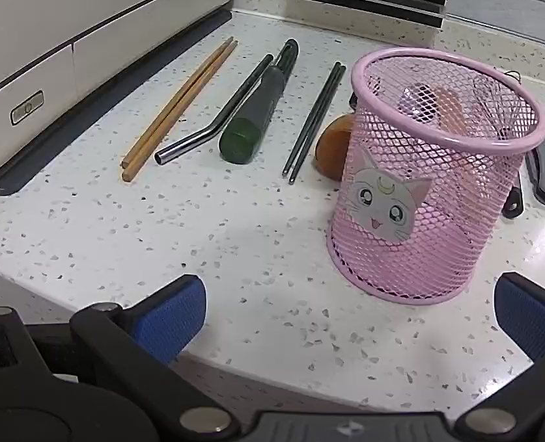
Along the viewing direction, how far away is the point at (259,34)?
Answer: 45.7 cm
please estimate depth for the bent metal straw at (214,127)
Answer: 31.7 cm
Order the point at (217,116) and the desk at (87,224) by distance to the camera: which is closest?
Answer: the desk at (87,224)
From the camera's viewpoint, is the point at (19,60) closer in than the point at (116,350)? Write 1 for yes and 0 for no.
Answer: 0
How far into the scene is the point at (19,225), counting from the camera?
Answer: 24.0 cm
Compared to the point at (199,194), how much farther from the lens is the point at (267,87)?
Answer: 6.4 cm
How far does the desk at (87,224) sit from the bent metal straw at (214,127)?
Answer: 11.2 cm
